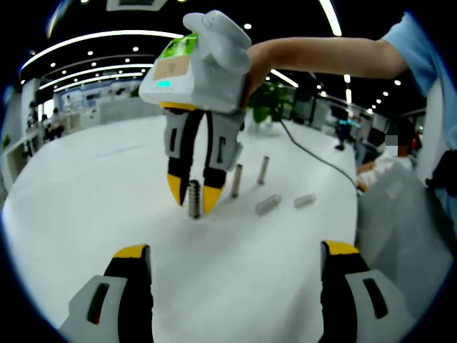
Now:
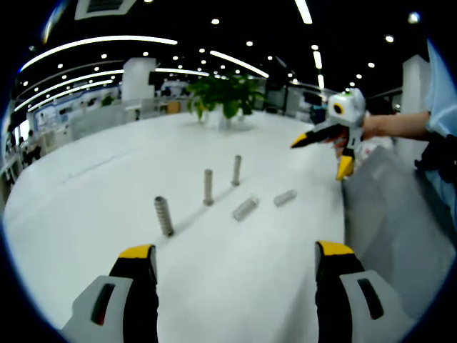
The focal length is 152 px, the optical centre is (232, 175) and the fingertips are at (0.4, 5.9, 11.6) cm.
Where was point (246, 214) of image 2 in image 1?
[267, 211]
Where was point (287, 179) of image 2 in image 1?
[308, 185]
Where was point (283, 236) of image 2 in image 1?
[299, 235]
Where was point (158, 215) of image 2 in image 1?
[190, 196]
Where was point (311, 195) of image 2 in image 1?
[329, 202]
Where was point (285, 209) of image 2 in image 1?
[304, 211]
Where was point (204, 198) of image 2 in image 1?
[231, 190]
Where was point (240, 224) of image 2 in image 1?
[261, 219]
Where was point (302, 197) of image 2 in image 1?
[320, 202]
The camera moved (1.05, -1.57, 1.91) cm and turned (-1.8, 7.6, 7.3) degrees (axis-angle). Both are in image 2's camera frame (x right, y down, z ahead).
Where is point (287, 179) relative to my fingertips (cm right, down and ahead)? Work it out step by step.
Same point in image 1: (308, 185)
Lens distortion: small
Corrected for the turn = (308, 185) rotated by (1.8, -7.6, -7.3) degrees = (285, 172)
Parallax in y = 172 - 179 = -7 px, too small to triangulate
Depth ≈ 32.9 cm
Right of the camera ≈ 12.3 cm
Down from the camera ≈ 1.0 cm
Offset = (right, down, depth) - fingertips = (12.3, 1.0, 32.9) - (0.4, 5.9, 11.6) = (11.9, -4.9, 21.3) cm
Between the fingers? no
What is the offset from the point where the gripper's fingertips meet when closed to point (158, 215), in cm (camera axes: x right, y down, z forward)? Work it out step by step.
Same point in image 1: (190, 196)
Lens distortion: too large to triangulate
Depth ≈ 15.3 cm
Right of the camera ≈ -8.4 cm
Down from the camera ≈ 4.6 cm
Offset = (right, down, depth) - fingertips = (-8.4, 4.6, 15.3) - (0.4, 5.9, 11.6) = (-8.8, -1.3, 3.7) cm
Between the fingers? no
